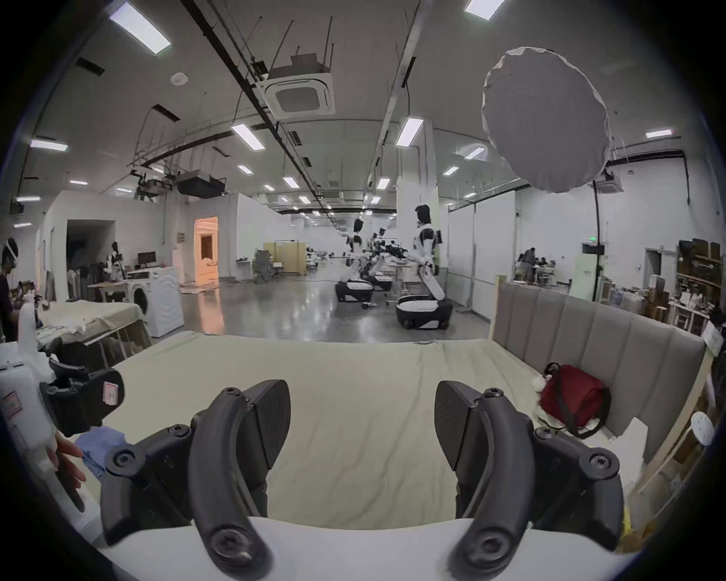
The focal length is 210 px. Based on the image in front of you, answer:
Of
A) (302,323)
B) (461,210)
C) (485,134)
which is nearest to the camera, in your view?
(302,323)

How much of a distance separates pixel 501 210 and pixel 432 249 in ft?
3.84

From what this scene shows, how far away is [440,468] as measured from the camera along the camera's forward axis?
1.189ft

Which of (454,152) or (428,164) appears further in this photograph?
(454,152)

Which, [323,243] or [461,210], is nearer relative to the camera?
[461,210]

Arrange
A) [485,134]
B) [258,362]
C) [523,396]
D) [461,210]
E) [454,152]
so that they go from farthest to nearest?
[454,152] → [485,134] → [461,210] → [258,362] → [523,396]

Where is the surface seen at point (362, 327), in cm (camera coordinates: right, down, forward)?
(-1.3, 47.9, 275.8)

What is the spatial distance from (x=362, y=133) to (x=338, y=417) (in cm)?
758.3

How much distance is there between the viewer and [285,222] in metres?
7.89

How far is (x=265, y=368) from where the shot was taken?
81.5 centimetres

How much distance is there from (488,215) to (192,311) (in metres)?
5.21

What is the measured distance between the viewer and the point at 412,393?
682 mm

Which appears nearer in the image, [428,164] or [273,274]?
[428,164]

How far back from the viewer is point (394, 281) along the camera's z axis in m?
5.16

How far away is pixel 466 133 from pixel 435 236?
5792mm

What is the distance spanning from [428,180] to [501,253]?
411.7 cm

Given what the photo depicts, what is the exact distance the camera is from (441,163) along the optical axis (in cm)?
718.4

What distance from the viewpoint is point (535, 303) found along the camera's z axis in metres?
0.76

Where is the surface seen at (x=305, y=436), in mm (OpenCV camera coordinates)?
(-153, 387, 474)

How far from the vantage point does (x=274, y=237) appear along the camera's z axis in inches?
308.21

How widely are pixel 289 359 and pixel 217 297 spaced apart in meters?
4.58

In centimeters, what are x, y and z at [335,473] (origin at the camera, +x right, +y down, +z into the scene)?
(-6.0, 40.7, 36.3)

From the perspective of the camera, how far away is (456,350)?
100.2cm
